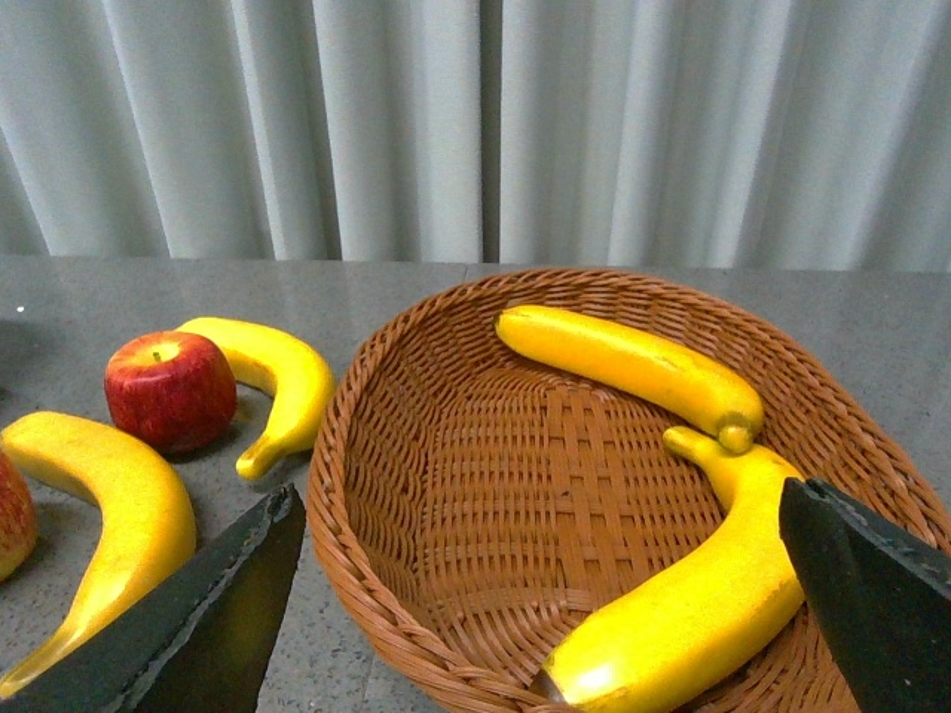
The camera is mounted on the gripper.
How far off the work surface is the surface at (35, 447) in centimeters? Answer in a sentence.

It's 2.9 centimetres up.

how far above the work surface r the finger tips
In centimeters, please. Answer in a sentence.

I'd estimate 16.0 centimetres.

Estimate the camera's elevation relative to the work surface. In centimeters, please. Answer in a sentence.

It's 23.0 centimetres up.

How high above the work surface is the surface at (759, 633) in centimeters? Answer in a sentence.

Its height is 3.7 centimetres.

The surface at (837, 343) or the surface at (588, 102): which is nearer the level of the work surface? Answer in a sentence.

It's the surface at (837, 343).

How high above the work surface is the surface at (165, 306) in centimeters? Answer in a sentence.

It's 0.0 centimetres up.

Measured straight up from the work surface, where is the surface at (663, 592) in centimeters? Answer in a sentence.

Its height is 4.5 centimetres.

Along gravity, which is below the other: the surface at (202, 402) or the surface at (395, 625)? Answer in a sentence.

The surface at (202, 402) is lower.

